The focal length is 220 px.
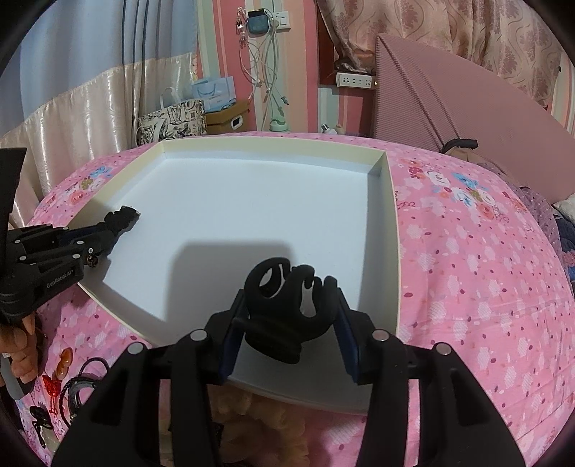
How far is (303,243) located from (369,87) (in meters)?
0.839

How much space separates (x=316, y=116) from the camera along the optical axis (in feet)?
2.847

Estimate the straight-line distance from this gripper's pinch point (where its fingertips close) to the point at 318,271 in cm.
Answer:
3.5

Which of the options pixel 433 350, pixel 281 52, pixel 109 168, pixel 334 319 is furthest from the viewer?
pixel 281 52

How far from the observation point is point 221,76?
0.783 meters

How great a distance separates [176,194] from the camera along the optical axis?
23.3 centimetres

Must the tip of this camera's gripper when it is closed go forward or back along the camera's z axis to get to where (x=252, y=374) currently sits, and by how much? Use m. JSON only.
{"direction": "back", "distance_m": 0.023}

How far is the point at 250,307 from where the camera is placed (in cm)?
9.6

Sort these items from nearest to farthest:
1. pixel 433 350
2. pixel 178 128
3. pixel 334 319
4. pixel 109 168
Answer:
pixel 433 350, pixel 334 319, pixel 109 168, pixel 178 128

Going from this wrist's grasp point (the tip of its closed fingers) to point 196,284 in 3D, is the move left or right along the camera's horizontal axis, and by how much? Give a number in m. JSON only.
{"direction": "left", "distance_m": 0.068}

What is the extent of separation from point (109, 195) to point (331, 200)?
279mm

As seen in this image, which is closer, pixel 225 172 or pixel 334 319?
pixel 334 319

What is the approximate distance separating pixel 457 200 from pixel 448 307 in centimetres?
13.7

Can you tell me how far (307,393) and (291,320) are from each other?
5.0cm

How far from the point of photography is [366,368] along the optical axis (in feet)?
0.201

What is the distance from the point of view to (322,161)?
24.7 cm

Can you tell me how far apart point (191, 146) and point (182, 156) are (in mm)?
25

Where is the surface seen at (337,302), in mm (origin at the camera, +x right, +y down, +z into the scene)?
(23, 31, 98)

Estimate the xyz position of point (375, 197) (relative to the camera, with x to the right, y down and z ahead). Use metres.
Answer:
(0.086, -0.038, 0.204)

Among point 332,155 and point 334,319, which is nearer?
point 334,319

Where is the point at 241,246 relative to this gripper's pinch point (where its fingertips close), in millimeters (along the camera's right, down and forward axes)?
(-38, -28, 45)

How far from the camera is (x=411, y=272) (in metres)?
0.141

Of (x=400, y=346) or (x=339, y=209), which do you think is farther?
(x=339, y=209)

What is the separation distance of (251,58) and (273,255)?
0.958 m

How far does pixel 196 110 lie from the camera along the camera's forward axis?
58.9cm

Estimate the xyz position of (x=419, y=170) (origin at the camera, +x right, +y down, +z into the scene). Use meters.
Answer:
(0.164, -0.081, 0.234)

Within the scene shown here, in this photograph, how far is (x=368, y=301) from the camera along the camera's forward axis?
13.3 cm
